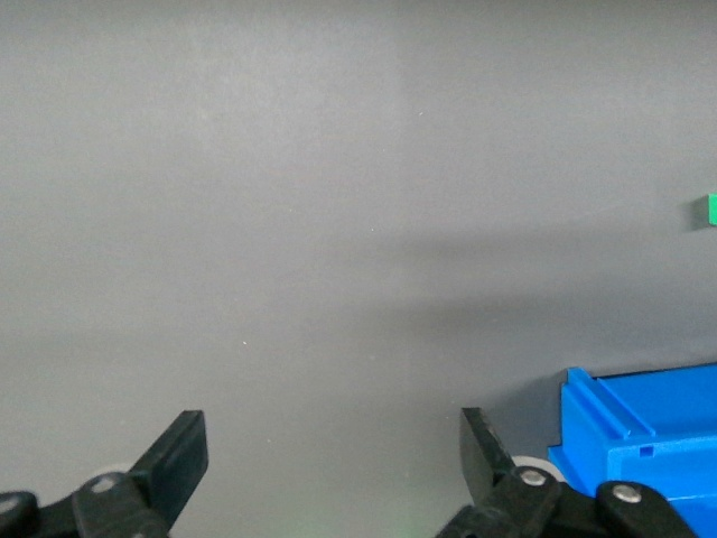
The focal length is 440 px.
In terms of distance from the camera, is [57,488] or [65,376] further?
[57,488]

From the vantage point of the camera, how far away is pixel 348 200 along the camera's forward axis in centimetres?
48.9

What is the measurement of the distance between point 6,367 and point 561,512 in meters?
0.68

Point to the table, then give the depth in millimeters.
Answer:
(334, 450), 581 millimeters

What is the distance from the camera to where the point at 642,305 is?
1.708ft

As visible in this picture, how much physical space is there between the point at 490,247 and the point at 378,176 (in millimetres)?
153

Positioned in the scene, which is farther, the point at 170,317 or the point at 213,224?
the point at 170,317

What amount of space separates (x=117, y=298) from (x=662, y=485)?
75.6 cm

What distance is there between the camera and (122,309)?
528 millimetres

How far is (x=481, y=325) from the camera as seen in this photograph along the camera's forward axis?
529mm

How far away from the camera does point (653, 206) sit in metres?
0.49

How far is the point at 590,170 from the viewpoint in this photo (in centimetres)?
47.8

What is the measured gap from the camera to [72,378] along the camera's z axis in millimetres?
555

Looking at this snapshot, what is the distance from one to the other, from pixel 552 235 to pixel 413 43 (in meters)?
0.26

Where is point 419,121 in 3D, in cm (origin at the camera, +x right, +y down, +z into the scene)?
(6.2, -16.3, 46.5)

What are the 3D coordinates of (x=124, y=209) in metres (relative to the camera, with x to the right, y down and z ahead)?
(-0.271, -0.074, 0.494)

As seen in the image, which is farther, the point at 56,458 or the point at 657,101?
the point at 56,458

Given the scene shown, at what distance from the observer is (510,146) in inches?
18.54
